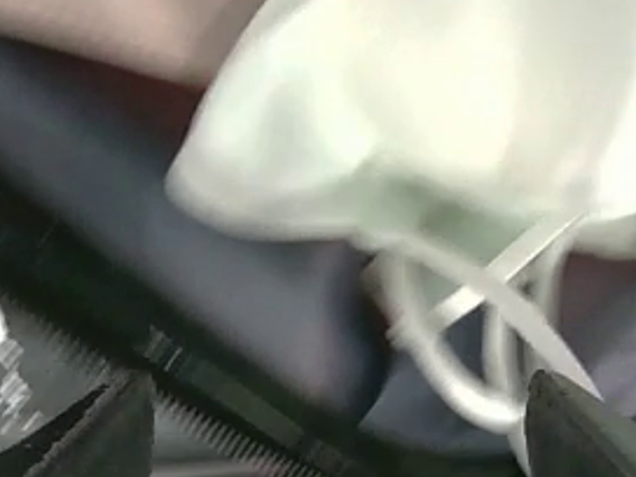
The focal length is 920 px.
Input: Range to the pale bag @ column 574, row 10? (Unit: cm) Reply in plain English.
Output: 14.0 centimetres.
